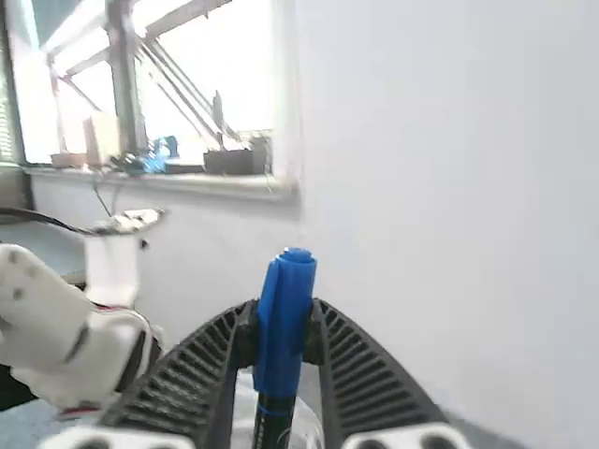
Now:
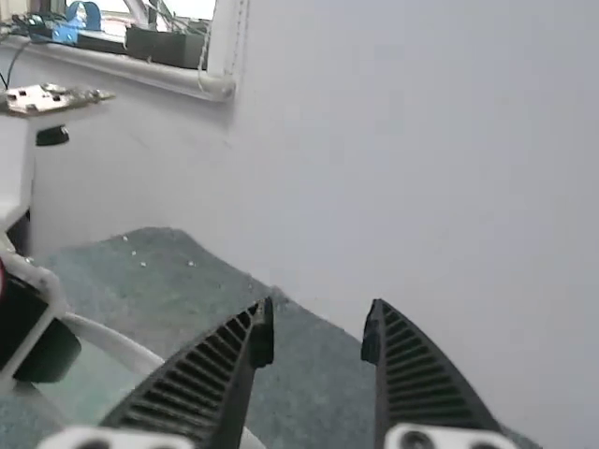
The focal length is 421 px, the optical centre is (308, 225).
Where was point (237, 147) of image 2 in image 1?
[306, 234]
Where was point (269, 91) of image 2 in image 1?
[327, 182]
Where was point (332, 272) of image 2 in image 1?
[412, 337]
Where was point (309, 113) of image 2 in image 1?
[365, 195]
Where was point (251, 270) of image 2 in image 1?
hidden
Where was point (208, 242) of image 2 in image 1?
hidden
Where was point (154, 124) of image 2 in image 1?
[234, 227]
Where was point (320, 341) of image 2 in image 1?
hidden
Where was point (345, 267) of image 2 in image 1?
[423, 330]
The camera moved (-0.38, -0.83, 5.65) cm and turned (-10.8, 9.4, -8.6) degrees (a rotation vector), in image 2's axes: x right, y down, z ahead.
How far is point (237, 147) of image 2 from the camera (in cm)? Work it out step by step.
Match in image 1: (306, 234)
Lens distortion: small
Corrected for the turn = (306, 234) rotated by (10.8, -9.4, 8.6) degrees = (240, 148)
Shift in x = 240 - 237 = 3 px, too small to triangulate
Depth by eye ≈ 57.9 cm
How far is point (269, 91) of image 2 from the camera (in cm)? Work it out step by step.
Match in image 1: (327, 182)
Lens distortion: small
Corrected for the turn = (327, 182) rotated by (10.8, -9.4, 8.6) degrees = (270, 97)
Shift in y = 97 - 91 = 6 px, too small to triangulate
Depth by eye ≈ 52.3 cm
